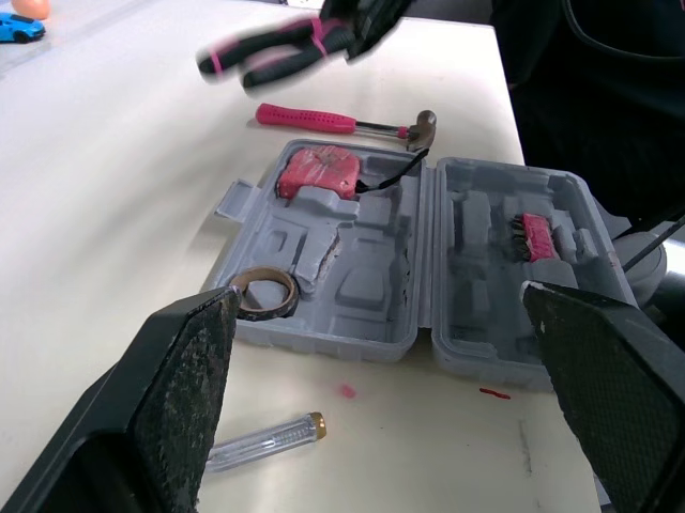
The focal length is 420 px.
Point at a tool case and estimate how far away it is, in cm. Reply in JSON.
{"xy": [400, 259], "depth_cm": 28.1}
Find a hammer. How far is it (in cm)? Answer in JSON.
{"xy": [420, 136], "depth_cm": 39.7}
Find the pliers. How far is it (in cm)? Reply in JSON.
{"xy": [317, 37], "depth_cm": 25.5}
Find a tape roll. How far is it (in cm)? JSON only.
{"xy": [262, 273], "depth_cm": 25.9}
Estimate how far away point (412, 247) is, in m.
0.282
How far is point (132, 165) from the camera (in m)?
0.375
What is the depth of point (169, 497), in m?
0.063
